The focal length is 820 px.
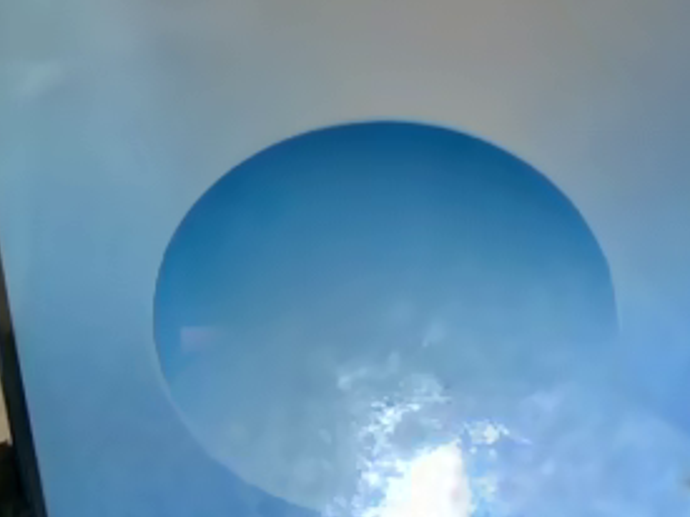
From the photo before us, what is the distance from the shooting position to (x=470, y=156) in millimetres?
70

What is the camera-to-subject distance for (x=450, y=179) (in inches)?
2.79

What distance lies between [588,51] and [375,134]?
0.062 ft

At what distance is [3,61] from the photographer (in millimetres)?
67

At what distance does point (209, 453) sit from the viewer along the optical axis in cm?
8.5

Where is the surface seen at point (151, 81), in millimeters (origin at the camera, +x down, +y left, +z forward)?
(-15, 16, 68)

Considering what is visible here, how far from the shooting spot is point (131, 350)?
0.08m

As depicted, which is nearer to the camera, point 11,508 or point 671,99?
point 671,99

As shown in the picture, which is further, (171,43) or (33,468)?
(33,468)

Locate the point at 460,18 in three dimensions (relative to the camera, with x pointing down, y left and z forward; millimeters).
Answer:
(-19, -9, 64)

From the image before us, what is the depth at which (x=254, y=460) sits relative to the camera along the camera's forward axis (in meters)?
0.09

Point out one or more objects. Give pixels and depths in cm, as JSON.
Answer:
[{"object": "blue screen", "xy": [397, 279], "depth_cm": 7.6}]

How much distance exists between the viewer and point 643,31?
0.06 meters

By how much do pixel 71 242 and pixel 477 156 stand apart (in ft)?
0.12

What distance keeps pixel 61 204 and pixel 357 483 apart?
4.1 centimetres

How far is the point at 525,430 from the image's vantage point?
0.08 meters
